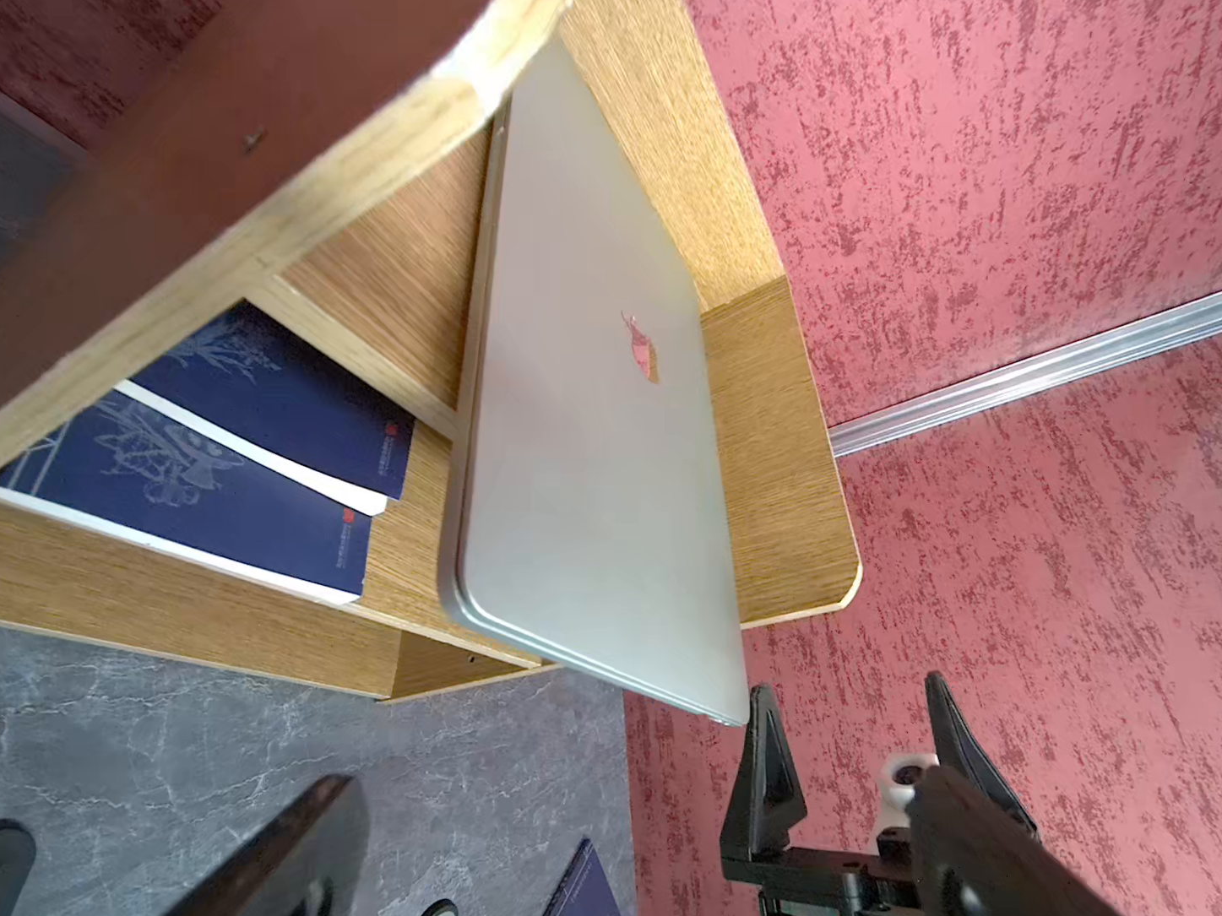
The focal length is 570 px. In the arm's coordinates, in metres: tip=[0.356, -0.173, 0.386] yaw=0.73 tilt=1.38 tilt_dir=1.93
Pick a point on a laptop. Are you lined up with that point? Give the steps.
Laptop: pixel (587, 536)
Where the gripper would land if lowered straight down: left of the image
Gap right in the image ≈ 0.038 m
Gap up in the image ≈ 0.083 m
Image right, in the arm's axes = (cos(yaw), sin(yaw)) = (cos(0.73), sin(0.73)) = (0.745, 0.667)
Image up, in the arm's axes = (-sin(yaw), cos(yaw)) = (-0.667, 0.745)
Move = gap right × image right + gap up × image up = 0.038 × (0.745, 0.667) + 0.083 × (-0.667, 0.745) = (-0.027, 0.087) m
Goal = tip + move = (0.356, -0.173) + (-0.027, 0.087) = (0.329, -0.086) m
Distance to move = √((-0.027)² + 0.087²) = 0.091 m
Lined up (within 0.02 m)? 0.091 ≥ 0.02, so no
